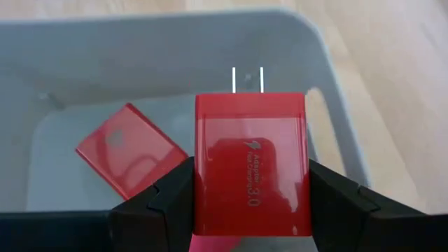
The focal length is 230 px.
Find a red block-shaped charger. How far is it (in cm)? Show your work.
Location: (253, 174)
Endpoints: (253, 93), (253, 235)
Apparent size = 235 - 93 = 142 px
Actual size ≈ 5.3 cm
Depth = focal length × actual size / apparent size = 230 × 5.3 / 142 = 8.6 cm
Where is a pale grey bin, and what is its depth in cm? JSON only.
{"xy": [81, 66], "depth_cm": 13.3}
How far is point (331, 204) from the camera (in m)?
0.07
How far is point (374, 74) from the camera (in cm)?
21.6
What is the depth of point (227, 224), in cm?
8.1
